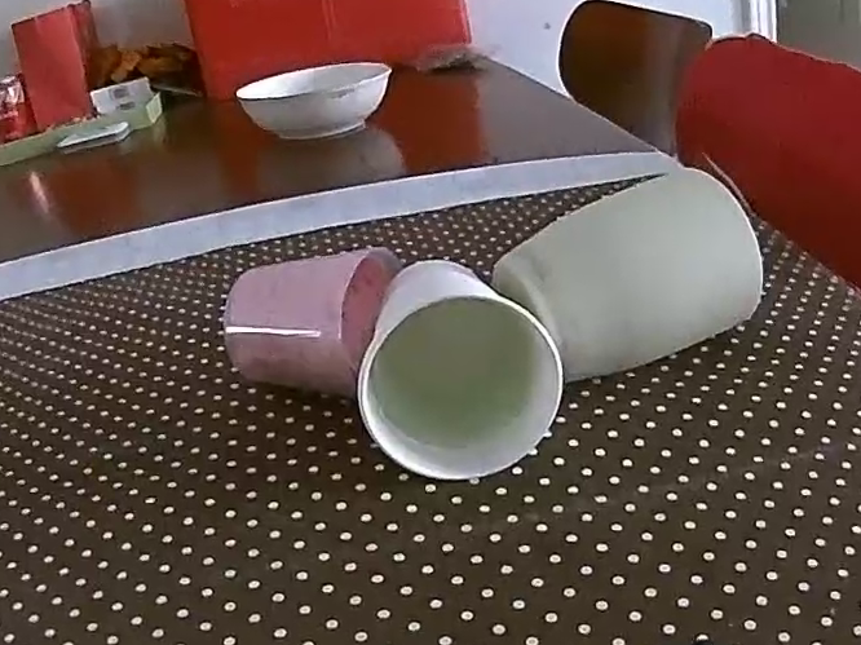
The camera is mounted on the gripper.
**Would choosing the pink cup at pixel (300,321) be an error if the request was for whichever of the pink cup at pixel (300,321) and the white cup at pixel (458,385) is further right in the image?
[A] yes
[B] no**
[A] yes

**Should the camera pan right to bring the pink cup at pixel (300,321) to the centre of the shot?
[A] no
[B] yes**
[A] no

